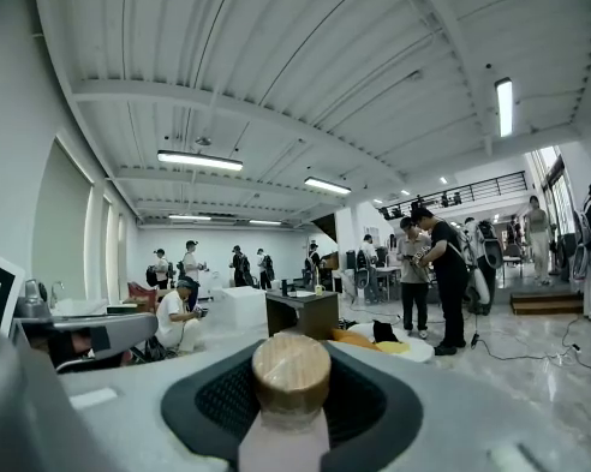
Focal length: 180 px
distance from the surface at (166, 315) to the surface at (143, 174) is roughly 2.43 metres
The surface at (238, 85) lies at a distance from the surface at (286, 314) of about 2.69 metres.
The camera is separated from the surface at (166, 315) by 1.61 metres.
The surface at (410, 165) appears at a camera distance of 3.26 metres.
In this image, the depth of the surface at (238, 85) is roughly 1.51 metres.
